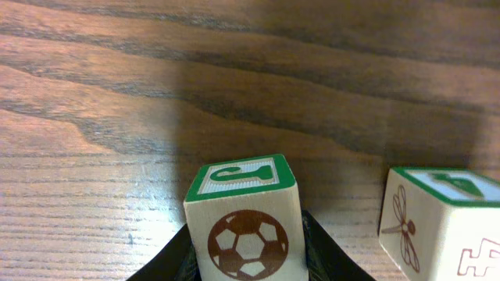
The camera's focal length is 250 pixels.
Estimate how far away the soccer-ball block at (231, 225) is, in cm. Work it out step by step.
Actual span ≈ 3.0 cm
Edges: (190, 231), (301, 215)
Apparent span = sqrt((301 - 190)^2 + (231 - 215)^2) = 112 px
Distance = focal length * actual span / apparent span = 250 * 3.0 / 112 = 6.7 cm
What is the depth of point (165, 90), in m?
0.087
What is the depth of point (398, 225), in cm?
8.5
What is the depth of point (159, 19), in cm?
8.2
